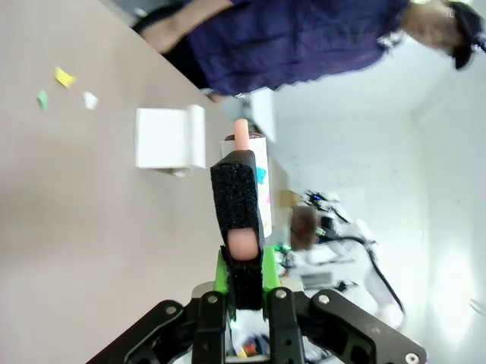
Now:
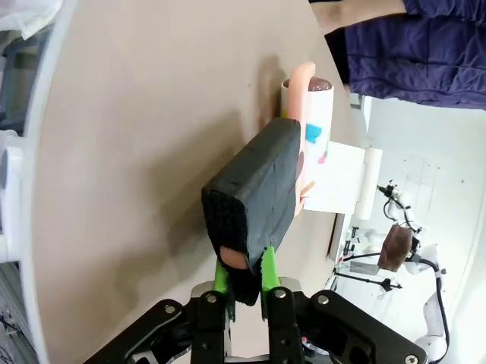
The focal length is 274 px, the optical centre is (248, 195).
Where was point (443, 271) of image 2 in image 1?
[373, 242]
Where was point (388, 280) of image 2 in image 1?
[342, 282]
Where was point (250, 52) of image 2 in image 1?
[41, 39]
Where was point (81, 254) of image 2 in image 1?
out of view
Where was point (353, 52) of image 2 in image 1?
[201, 55]
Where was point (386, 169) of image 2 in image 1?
[315, 182]
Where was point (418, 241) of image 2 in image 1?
[334, 220]
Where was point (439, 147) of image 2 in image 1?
[362, 147]
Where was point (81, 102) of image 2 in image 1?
out of view
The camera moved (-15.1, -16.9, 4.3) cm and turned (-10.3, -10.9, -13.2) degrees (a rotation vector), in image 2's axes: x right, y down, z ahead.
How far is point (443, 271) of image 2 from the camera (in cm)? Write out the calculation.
Match in image 1: (373, 242)
Lens distortion: too large to triangulate
Estimated depth ≈ 93.1 cm
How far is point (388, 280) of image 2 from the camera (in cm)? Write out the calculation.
Match in image 1: (342, 282)
Lens distortion: too large to triangulate
Estimated depth ≈ 240.6 cm
